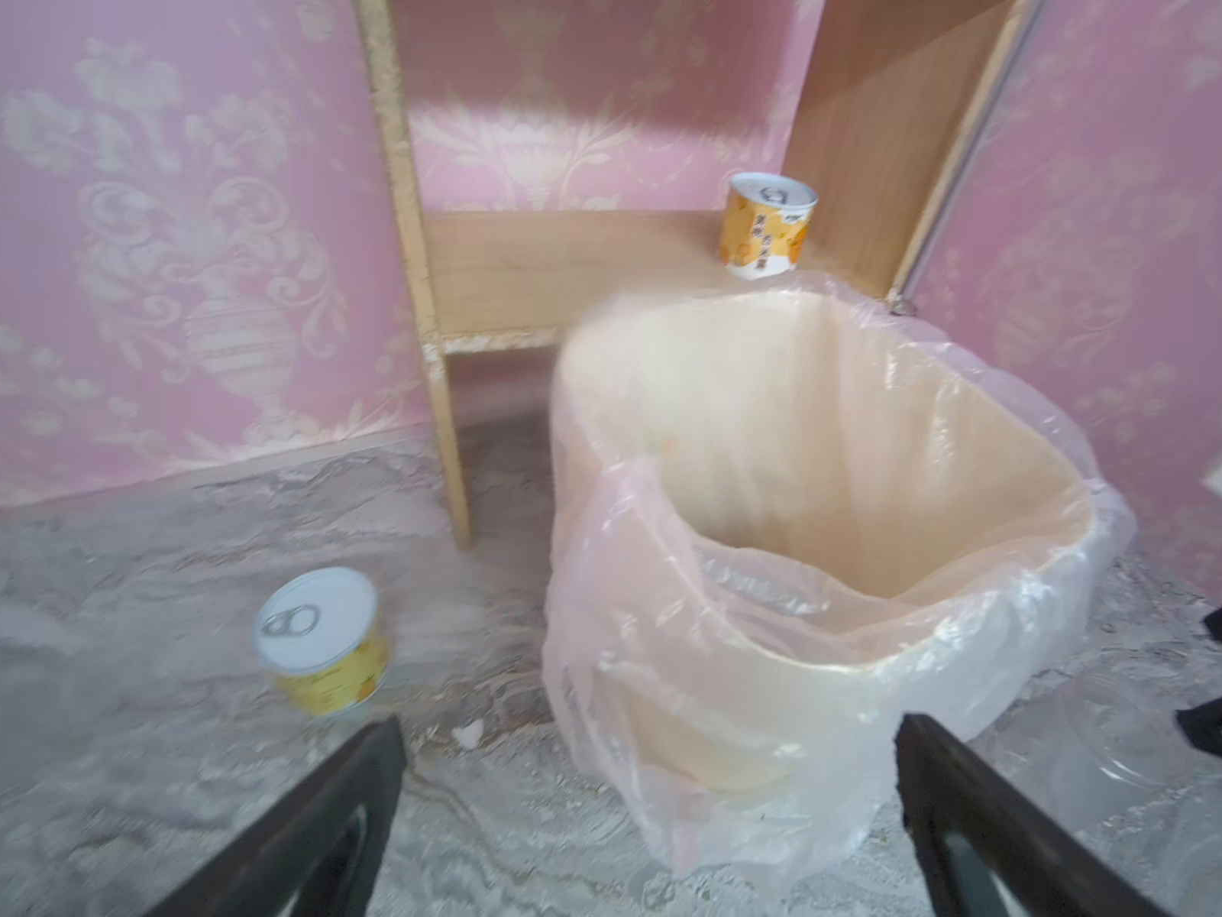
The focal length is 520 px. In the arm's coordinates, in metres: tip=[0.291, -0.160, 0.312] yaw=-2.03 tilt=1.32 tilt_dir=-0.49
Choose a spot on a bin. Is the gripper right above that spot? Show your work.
Bin: at (794, 659)
Spot straight below the gripper: below the picture
Gap right in the picture ~ 0.048 m
Gap up in the picture ~ 0.038 m
Picture right, in the arm's axes = (cos(yaw), sin(yaw)) = (cos(-2.03), sin(-2.03)) = (-0.443, -0.896)
Picture up, in the arm's axes = (-sin(yaw), cos(yaw)) = (0.896, -0.443)
Move = gap right * picture right + gap up * picture up = 0.048 * (-0.443, -0.896) + 0.038 * (0.896, -0.443) = (0.013, -0.060) m
Target = tip + move = (0.291, -0.160) + (0.013, -0.060) = (0.304, -0.220) m
Distance to move = sqrt(0.013**2 + (-0.060)**2) = 0.061 m
Lined up (within 0.02 m)? 0.061 >= 0.02, so no
